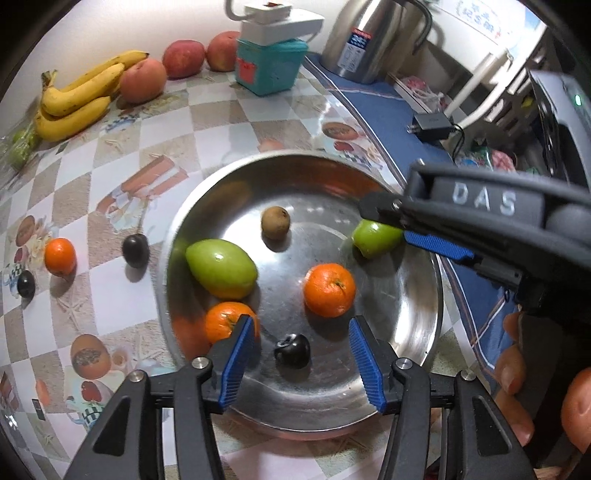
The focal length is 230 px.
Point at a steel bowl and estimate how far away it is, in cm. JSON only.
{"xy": [321, 400], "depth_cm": 15.4}
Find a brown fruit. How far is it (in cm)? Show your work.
Location: (276, 220)
Edge pixels: (275, 206), (275, 239)
Span in pixels = 239 - 206 = 33 px
Actual span ≈ 2.7 cm
Distance = focal length · actual span / span in pixels = 230 · 2.7 / 33 = 18.8 cm
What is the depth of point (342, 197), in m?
0.218
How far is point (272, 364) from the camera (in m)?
0.161
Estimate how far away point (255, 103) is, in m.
0.247
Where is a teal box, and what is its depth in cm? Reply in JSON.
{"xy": [269, 69], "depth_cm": 21.5}
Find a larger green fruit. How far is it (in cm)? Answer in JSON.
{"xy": [220, 265], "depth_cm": 14.2}
